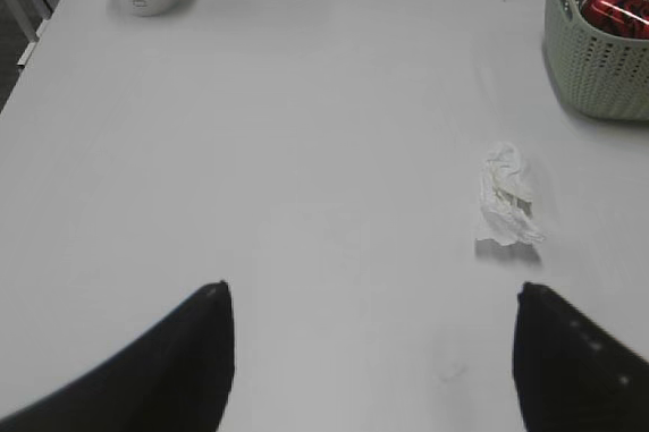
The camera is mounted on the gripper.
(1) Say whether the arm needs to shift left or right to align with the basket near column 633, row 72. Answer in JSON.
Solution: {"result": "right"}
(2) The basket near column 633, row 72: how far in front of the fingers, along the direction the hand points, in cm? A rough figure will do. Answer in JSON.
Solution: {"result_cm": 35}
